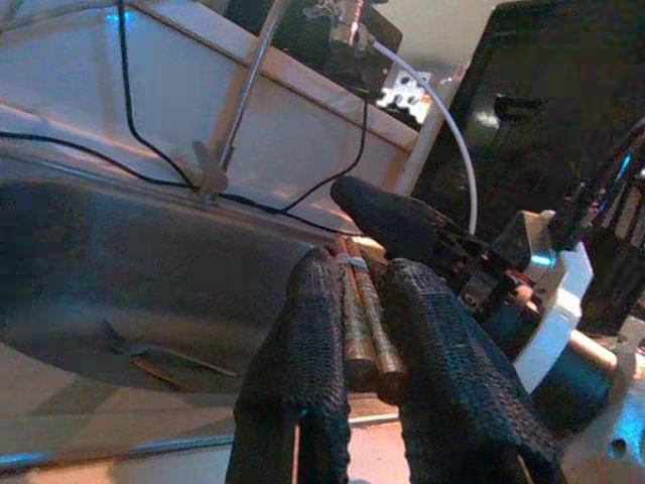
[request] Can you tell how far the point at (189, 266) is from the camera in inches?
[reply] ~20.5 inches
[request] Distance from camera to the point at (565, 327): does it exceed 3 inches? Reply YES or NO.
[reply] YES
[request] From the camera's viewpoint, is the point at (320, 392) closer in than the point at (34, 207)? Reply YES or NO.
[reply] YES
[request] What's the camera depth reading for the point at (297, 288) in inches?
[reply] ~3.1 inches
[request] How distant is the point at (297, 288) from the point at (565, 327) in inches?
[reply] ~4.5 inches
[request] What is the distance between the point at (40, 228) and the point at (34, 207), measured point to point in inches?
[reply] ~0.9 inches
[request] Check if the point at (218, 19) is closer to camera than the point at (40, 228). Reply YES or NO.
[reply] NO
